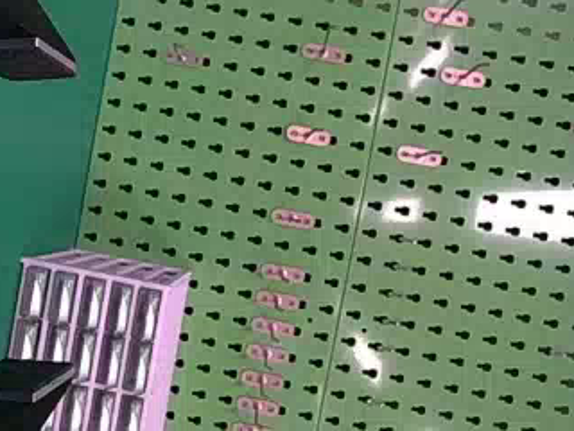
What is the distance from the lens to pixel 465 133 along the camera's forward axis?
708mm

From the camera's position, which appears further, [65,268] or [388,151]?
[388,151]

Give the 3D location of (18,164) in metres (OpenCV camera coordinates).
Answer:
(-0.361, -0.069, 0.493)

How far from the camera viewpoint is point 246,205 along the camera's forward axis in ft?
2.287

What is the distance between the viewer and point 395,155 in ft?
2.315

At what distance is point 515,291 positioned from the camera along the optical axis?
2.349ft

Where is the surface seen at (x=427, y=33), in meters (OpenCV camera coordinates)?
(0.248, -0.323, 0.703)

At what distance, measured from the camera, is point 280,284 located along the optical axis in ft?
2.301

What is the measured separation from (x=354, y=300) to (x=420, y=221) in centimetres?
18.4

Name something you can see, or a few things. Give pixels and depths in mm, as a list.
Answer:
- green pegboard (221, 169): 695 mm

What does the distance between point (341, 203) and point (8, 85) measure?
0.524 m

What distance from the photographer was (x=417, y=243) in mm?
712

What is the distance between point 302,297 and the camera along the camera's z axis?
0.703 meters

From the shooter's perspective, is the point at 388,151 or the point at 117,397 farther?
the point at 388,151

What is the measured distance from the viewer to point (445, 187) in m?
0.709

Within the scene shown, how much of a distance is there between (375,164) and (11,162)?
1.850 ft

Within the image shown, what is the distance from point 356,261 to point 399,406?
0.276 meters
